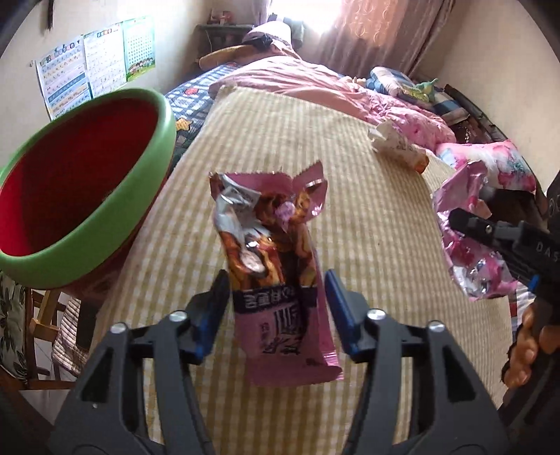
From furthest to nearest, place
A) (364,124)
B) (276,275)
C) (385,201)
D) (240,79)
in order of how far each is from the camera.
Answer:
(240,79), (364,124), (385,201), (276,275)

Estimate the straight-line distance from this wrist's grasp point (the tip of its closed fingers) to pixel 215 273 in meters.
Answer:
0.05

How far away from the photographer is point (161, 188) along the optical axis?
0.16 meters

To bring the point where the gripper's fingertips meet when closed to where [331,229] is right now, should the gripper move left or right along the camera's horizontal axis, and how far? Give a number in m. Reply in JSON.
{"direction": "right", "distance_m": 0.047}

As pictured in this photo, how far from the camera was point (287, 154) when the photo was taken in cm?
23.3

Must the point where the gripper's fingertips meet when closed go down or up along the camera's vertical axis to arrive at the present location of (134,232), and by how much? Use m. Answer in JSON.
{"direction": "up", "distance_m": 0.025}

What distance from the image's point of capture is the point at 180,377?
45mm

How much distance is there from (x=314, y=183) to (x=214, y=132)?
0.17m

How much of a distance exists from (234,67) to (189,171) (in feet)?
4.89

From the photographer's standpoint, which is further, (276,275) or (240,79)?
(240,79)

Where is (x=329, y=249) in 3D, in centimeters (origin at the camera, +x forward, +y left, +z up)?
(17.6, -4.3, -2.5)

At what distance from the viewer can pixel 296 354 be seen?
97 mm

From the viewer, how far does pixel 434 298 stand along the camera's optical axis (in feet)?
0.55

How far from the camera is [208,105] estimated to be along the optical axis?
0.87m

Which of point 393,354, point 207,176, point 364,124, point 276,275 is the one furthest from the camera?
point 364,124

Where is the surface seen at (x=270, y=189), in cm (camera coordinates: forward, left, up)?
(10.6, 0.4, 1.5)

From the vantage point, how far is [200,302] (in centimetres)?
8.4

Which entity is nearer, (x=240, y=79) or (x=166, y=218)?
(x=166, y=218)

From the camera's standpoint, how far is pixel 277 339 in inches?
3.76

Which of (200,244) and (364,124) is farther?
(364,124)

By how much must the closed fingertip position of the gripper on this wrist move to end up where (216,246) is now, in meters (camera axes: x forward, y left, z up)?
(0.025, 0.046, 0.015)

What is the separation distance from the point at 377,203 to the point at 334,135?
0.12 m

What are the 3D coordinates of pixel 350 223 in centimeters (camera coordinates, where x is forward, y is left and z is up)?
(19.9, -6.8, -0.3)

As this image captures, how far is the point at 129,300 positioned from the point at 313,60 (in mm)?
2856

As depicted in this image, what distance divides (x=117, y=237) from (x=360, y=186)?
0.783 ft

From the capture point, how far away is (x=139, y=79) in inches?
51.06

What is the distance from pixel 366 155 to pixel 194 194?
22.9 centimetres
